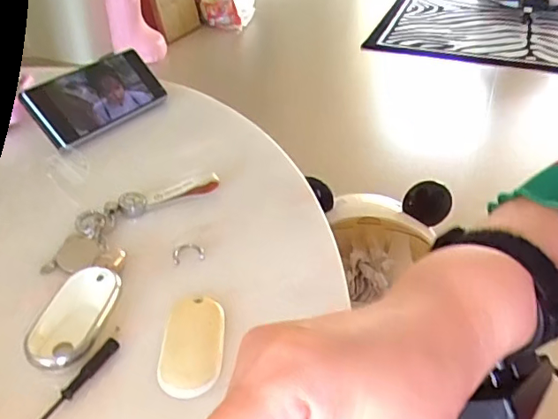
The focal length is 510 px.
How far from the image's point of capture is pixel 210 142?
57.1 centimetres

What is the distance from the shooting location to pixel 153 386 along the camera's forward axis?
308 mm

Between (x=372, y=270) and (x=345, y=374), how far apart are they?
0.585 metres

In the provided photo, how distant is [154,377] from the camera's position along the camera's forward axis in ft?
1.028

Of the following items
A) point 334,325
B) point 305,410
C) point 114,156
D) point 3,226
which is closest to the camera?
point 305,410

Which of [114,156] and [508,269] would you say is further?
[114,156]

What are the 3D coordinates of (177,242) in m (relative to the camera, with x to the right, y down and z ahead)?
(-0.083, 0.027, 0.418)

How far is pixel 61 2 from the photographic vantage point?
2468 mm

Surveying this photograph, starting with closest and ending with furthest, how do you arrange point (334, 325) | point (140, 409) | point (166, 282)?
1. point (334, 325)
2. point (140, 409)
3. point (166, 282)

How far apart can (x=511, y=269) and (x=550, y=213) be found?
0.187 feet

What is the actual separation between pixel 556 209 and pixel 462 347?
116mm

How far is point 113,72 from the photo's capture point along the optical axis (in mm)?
595

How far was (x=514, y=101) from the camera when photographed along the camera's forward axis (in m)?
2.487

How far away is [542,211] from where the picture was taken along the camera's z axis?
0.863 ft

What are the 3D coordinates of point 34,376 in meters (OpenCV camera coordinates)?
(-0.151, 0.103, 0.314)

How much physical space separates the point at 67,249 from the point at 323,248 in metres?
0.206

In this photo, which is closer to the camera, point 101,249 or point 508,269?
point 508,269

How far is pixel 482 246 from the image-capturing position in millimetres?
233

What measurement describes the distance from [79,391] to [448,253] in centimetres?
22.8

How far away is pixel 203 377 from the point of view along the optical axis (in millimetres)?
312

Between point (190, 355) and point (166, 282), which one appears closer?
point (190, 355)

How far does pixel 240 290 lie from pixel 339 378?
0.226 metres

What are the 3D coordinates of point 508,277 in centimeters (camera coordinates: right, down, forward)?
(9.9, 2.9, 22.1)
